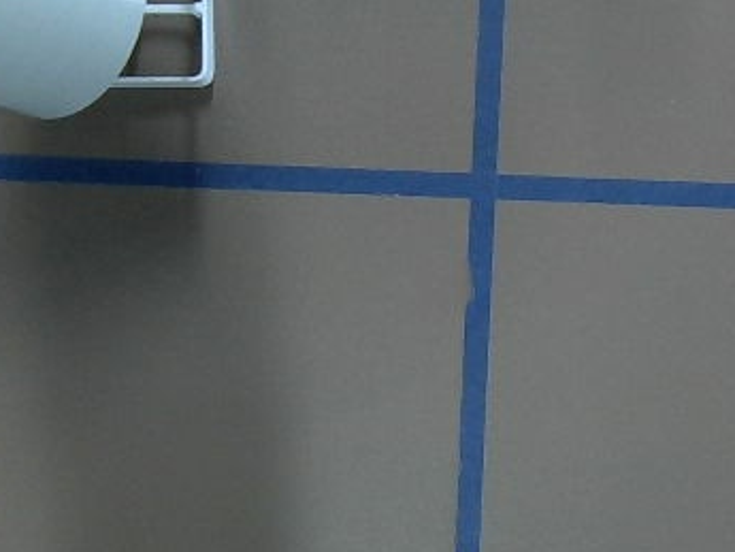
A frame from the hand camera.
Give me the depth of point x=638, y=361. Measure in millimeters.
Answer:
381 mm
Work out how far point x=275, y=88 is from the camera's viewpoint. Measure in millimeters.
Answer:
381 mm
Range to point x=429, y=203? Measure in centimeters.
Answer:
38.1 cm
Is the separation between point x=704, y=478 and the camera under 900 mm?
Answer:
yes
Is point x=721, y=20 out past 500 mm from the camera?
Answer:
no
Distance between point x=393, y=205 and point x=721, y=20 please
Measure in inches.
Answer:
5.8 in
